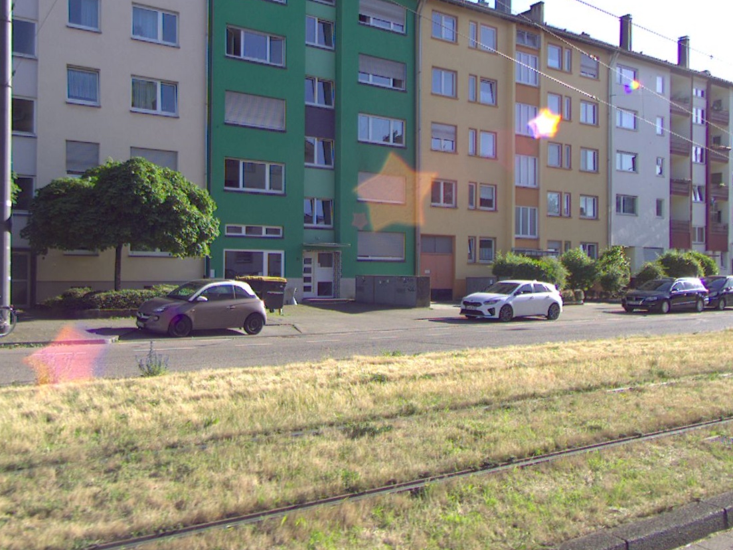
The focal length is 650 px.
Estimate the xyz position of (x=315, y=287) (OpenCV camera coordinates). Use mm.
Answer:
(-2507, 573, 31452)

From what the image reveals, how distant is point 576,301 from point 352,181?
12051 millimetres

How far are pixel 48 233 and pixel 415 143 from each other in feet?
66.5

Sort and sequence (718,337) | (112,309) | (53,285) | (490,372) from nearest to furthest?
(490,372) < (718,337) < (112,309) < (53,285)

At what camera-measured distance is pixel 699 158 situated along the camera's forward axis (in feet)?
174

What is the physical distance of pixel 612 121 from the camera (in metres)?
45.8

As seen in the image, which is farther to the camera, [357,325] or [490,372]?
[357,325]

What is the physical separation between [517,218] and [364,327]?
21.9 m

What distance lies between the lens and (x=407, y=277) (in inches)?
1119

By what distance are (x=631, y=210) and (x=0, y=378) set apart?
45118 millimetres

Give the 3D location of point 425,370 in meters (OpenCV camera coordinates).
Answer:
(0.75, 1.20, 8.81)

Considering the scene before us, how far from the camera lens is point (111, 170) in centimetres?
1922

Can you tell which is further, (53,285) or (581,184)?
(581,184)

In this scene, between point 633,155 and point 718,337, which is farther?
point 633,155

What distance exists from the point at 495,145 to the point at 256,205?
1616 cm

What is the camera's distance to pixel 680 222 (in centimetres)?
5149

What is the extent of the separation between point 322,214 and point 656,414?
2650 centimetres

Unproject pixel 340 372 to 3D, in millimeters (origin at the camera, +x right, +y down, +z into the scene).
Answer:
(-345, 1197, 8365)

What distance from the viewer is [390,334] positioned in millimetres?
17061

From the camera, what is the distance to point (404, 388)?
7.19 meters

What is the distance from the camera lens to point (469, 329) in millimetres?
18989

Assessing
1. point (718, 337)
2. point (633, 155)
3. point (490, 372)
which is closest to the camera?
point (490, 372)

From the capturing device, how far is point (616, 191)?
1818 inches
